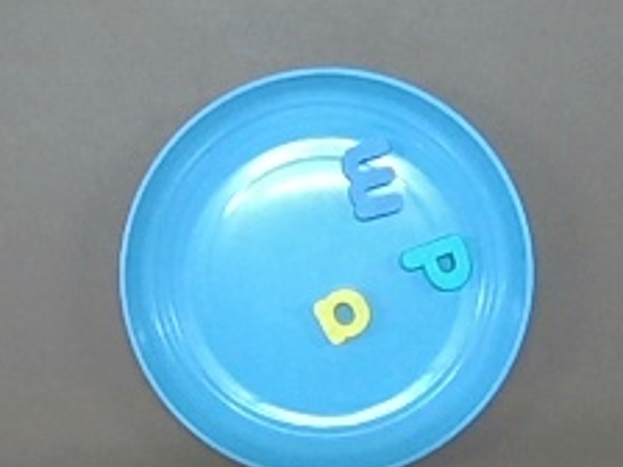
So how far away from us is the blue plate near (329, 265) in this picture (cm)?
Approx. 53.3 cm

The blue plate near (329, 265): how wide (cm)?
Approx. 19.7 cm

